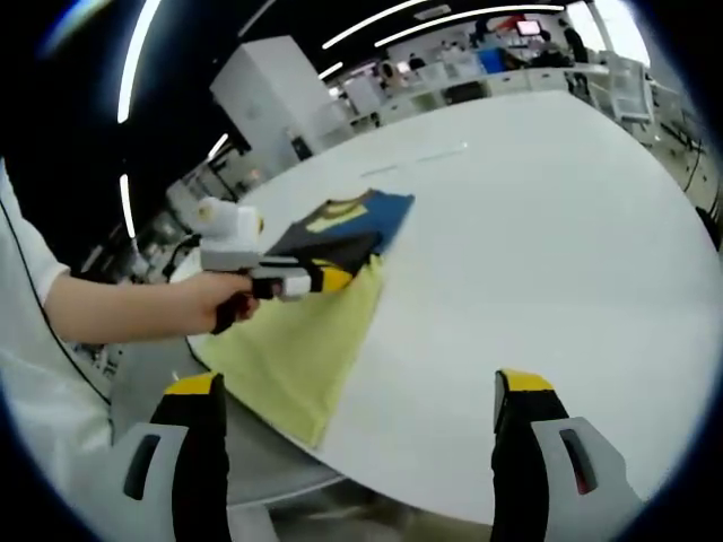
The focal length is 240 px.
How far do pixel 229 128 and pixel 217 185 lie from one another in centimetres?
286.3

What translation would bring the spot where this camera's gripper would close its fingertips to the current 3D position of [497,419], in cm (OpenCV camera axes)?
(4.5, 0.5, -5.7)

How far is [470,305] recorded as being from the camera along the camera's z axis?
20.4cm

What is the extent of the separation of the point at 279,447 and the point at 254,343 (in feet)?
0.546

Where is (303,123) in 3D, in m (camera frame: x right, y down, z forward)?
(-0.687, -1.844, 2.545)

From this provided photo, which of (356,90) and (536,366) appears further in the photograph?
(356,90)

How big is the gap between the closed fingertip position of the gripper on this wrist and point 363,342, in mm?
112

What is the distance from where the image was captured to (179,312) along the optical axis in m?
0.186

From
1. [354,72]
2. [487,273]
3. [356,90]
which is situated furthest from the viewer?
[354,72]

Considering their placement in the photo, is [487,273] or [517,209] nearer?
[487,273]

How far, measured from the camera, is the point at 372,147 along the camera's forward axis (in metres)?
0.806

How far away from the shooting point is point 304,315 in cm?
31.6

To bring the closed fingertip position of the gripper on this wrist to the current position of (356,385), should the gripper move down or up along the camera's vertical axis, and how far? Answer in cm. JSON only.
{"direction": "down", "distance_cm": 5.1}

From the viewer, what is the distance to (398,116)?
81.61 inches

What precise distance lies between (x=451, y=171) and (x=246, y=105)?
134.26 inches

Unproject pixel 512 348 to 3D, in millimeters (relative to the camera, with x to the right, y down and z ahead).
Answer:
(122, 61, 154)

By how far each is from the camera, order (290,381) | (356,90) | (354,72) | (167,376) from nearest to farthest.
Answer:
(290,381)
(167,376)
(356,90)
(354,72)

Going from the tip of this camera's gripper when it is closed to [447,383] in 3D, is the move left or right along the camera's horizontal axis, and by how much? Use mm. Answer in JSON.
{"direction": "right", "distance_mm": 59}

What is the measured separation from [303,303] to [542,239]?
12.53 inches

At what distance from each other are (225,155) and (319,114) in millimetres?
3458

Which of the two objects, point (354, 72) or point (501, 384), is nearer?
point (501, 384)

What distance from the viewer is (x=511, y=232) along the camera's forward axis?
0.232 metres

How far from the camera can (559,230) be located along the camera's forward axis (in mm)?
193

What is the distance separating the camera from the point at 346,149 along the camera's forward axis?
1.011 metres

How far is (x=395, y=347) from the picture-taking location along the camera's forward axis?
21.5 centimetres

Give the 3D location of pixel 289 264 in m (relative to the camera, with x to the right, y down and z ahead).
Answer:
(-0.084, -0.008, 0.289)

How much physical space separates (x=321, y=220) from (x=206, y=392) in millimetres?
470
